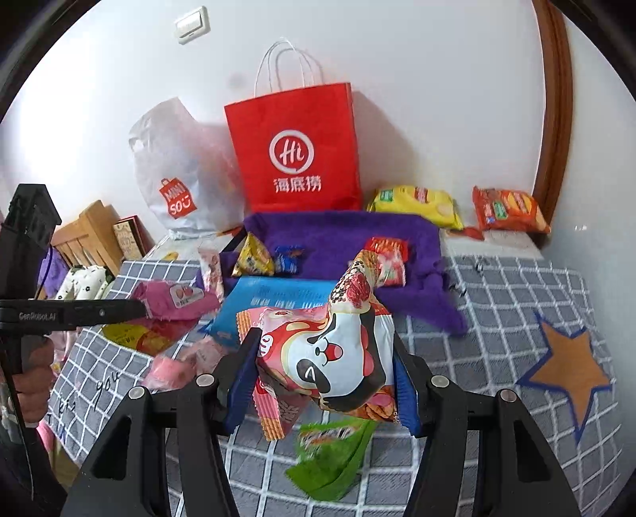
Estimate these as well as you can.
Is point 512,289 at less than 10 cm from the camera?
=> No
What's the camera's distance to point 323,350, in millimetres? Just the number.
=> 83
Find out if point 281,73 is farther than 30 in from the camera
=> No
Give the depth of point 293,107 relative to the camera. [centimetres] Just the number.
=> 34.1
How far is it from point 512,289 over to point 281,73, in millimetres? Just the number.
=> 566
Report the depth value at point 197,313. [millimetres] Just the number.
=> 181
